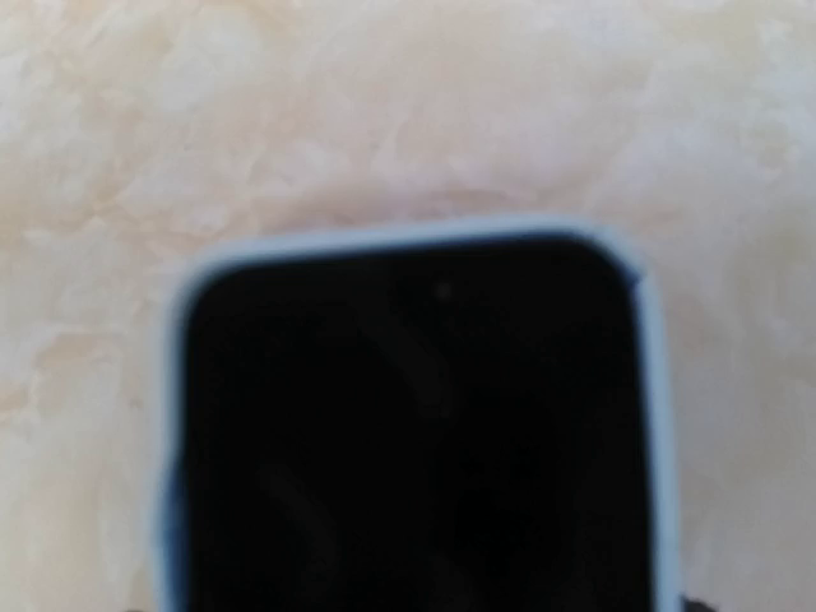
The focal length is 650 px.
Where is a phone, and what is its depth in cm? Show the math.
Pixel: (408, 435)
Opposite edges: (163, 415), (671, 415)
Size in pixels = 671 − 163 = 508 px
Physical size ≈ 8.9 cm
Distance = focal length × physical size ÷ size in pixels = 650 × 8.9 ÷ 508 = 11.4 cm
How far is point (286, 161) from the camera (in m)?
0.12
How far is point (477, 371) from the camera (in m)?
0.11
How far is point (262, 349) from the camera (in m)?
0.11
